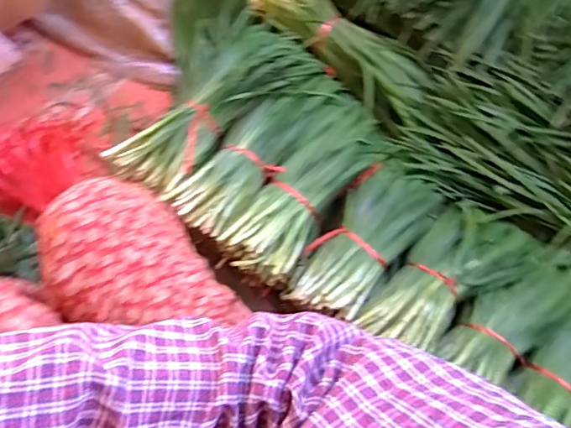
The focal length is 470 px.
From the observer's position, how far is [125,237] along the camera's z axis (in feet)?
1.387

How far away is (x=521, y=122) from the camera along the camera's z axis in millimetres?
761

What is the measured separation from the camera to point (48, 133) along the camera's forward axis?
2.804 feet

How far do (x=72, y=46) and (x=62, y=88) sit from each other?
0.349ft

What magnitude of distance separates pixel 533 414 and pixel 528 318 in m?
0.568

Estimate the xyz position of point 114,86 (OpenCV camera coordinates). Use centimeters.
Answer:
(-34.5, -25.7, 95.1)

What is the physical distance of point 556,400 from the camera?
63.3 cm

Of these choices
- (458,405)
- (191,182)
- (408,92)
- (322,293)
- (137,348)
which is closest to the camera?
(458,405)

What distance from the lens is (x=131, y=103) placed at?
0.937m

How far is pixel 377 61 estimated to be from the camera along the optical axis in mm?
825

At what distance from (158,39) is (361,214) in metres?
0.547

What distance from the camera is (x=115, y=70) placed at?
0.970 metres

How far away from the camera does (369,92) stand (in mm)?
775

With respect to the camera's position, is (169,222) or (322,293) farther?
(322,293)

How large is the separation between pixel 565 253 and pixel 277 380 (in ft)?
2.188

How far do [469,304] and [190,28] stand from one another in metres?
0.700

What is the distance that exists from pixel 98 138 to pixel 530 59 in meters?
0.779

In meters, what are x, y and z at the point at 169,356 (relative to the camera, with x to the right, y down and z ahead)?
(-0.067, 0.082, 0.271)

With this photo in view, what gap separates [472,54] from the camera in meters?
0.788

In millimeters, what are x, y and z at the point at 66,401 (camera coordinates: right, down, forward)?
(-106, 91, 229)

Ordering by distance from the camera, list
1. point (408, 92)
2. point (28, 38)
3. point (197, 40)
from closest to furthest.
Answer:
point (408, 92) → point (197, 40) → point (28, 38)

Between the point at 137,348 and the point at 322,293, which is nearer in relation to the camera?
the point at 137,348

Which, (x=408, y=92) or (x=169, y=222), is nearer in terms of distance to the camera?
(x=169, y=222)
